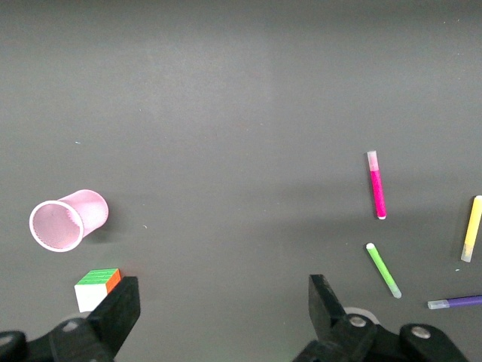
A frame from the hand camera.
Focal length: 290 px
Operator: With pixel columns counted from the left edge, is the pink cup's column minus the centre column negative or positive?
Robot: Negative.
Operator: The puzzle cube at [93, 288] would end up on which side, left or right, if the picture were turned through 360°?
Robot: Left.
Operator: To crop the puzzle cube at [93, 288] out of the photo while keeping the pink cup, which edge should you trim from: bottom or top?
Robot: Bottom.
